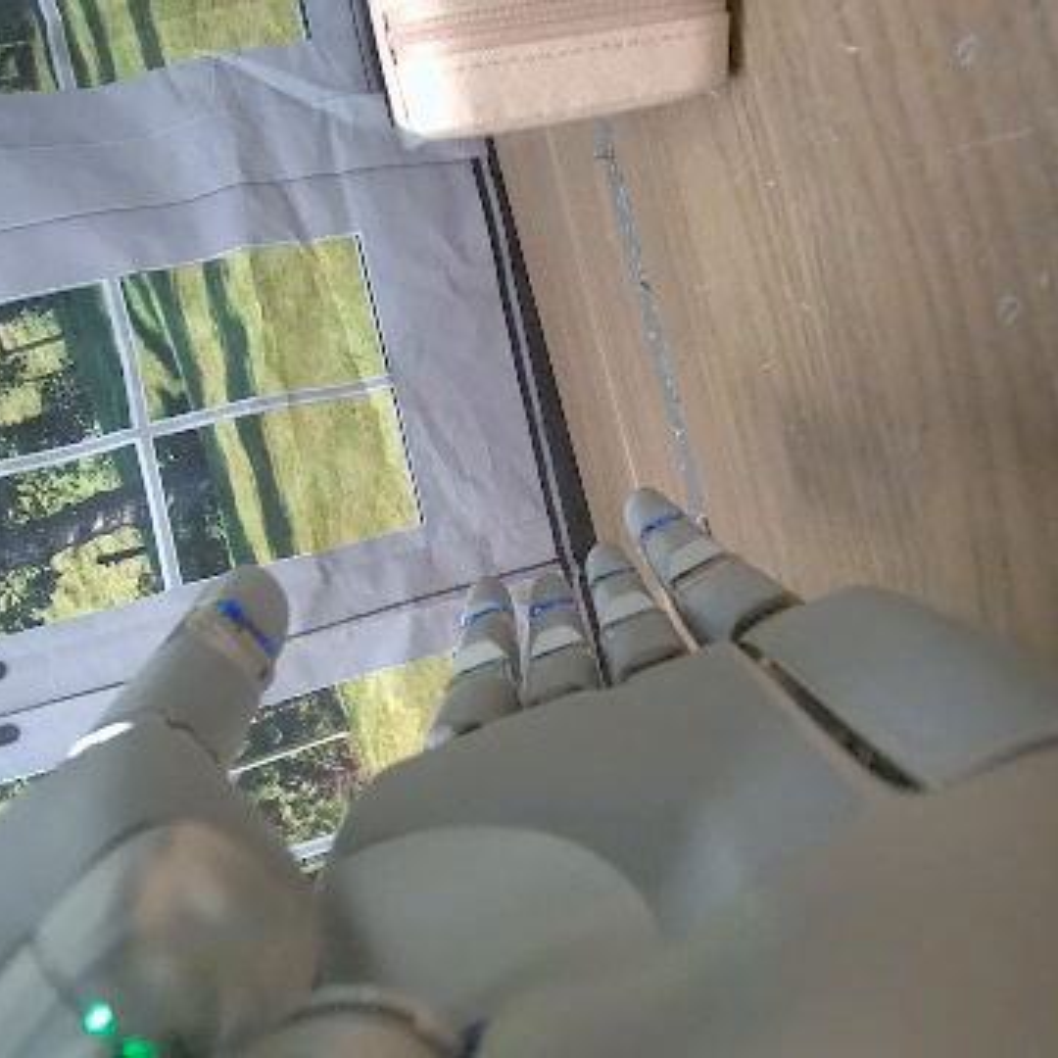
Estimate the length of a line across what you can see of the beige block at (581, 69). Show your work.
Real span ≈ 10.0 cm
Endpoints: (383, 69), (730, 69)
Apparent span = 730 - 383 = 347 px
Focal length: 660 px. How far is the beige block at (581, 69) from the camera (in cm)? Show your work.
Depth = focal length × real span / apparent span = 660 × 10.0 / 347 = 19.0 cm
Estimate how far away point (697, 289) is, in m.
0.259
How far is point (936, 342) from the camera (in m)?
0.149
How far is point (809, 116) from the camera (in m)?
0.171
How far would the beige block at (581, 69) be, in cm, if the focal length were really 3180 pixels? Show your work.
Depth = focal length × real span / apparent span = 3180 × 10.0 / 347 = 91.6 cm
